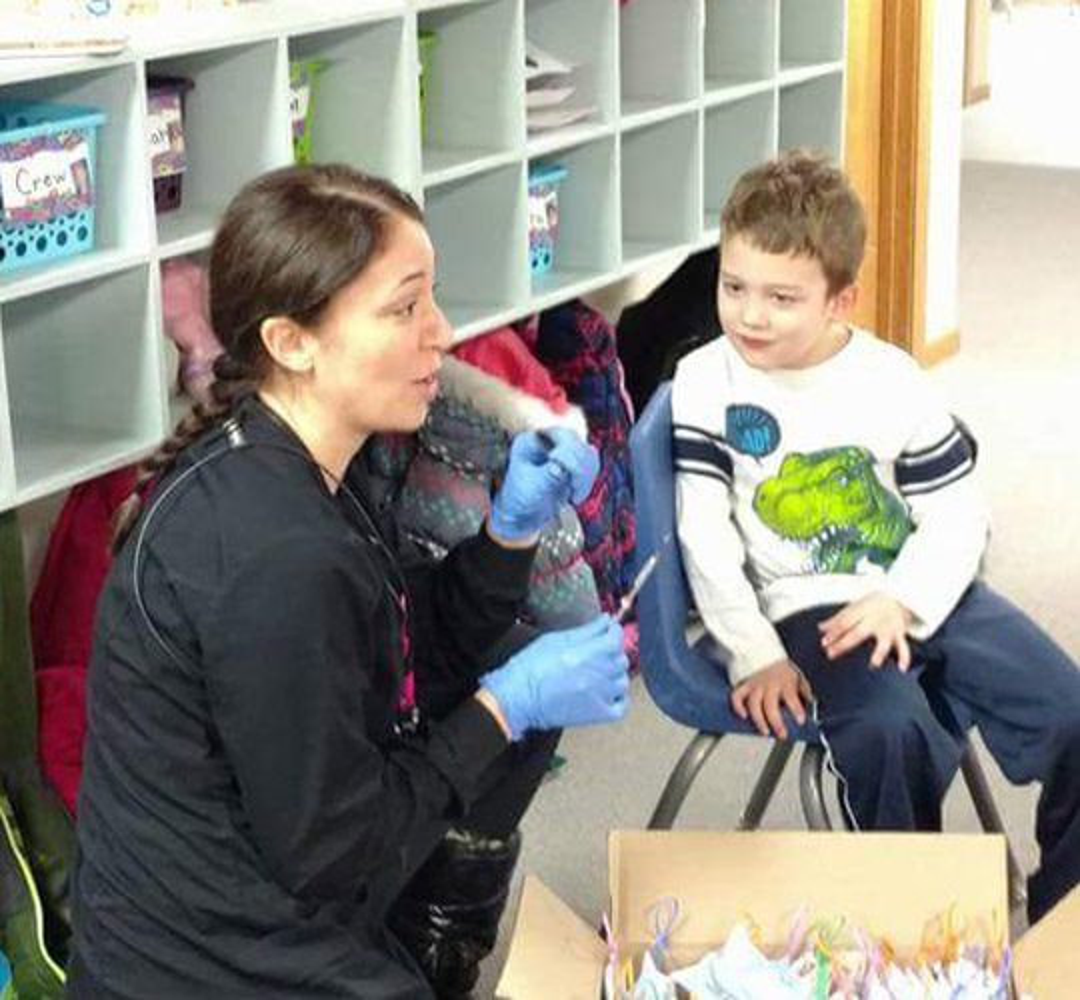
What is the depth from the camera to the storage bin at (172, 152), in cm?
252.1
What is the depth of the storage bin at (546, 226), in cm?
308.6
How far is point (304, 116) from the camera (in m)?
2.691
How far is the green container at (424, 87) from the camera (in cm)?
296.3
